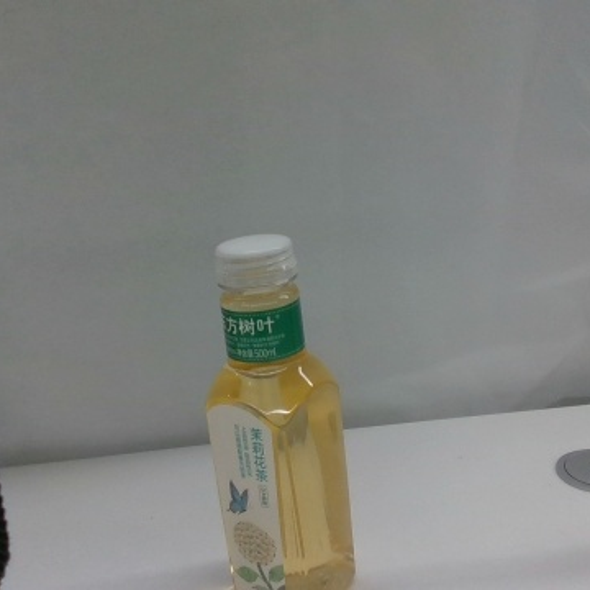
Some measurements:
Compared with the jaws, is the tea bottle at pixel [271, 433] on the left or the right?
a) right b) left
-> b
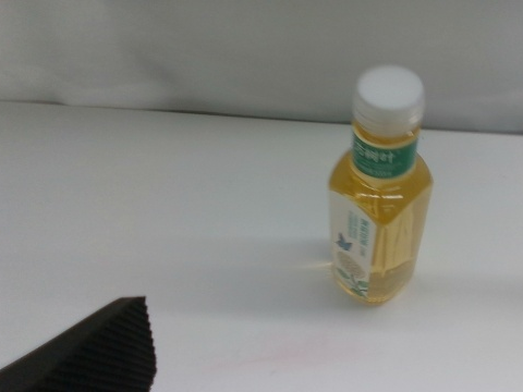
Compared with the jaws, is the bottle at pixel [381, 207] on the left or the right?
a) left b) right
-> b
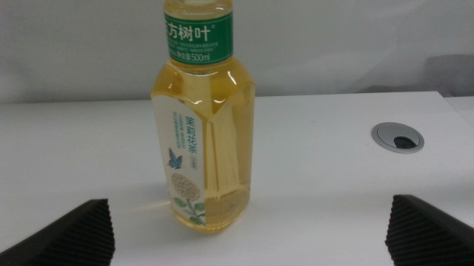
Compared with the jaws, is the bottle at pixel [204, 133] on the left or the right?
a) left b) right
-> a
